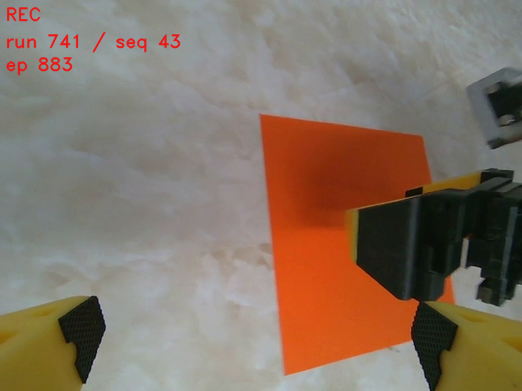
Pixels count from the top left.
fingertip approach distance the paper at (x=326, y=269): 5.3 inches
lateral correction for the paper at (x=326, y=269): Right
